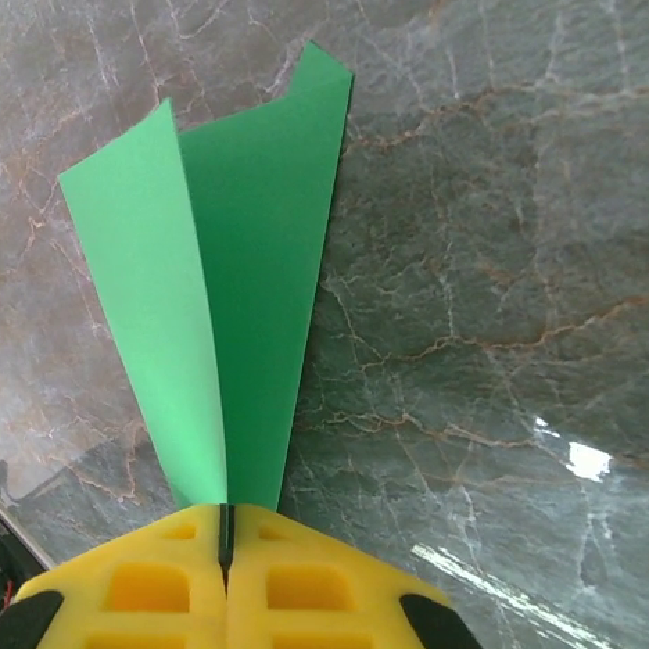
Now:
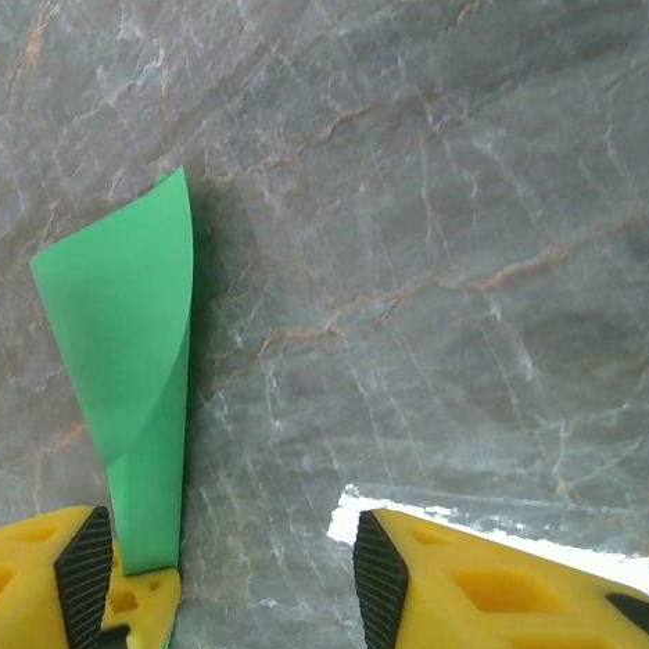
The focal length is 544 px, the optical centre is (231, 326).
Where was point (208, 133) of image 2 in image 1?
out of view
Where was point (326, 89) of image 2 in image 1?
out of view
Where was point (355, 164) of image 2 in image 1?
out of view
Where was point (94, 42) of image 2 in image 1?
out of view
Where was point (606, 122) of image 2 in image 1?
out of view
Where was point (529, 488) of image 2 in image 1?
out of view
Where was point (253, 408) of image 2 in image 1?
[536, 544]
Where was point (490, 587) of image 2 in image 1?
on the gripper
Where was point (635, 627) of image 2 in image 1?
on the gripper
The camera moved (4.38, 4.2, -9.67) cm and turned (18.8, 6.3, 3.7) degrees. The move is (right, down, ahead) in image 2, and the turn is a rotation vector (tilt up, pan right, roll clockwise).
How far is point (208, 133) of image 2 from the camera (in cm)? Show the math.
Match in image 1: out of view, so can't triangulate
Estimated depth ≈ 18.5 cm
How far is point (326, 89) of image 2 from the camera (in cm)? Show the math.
Match in image 1: out of view, so can't triangulate
Estimated depth ≈ 15.5 cm
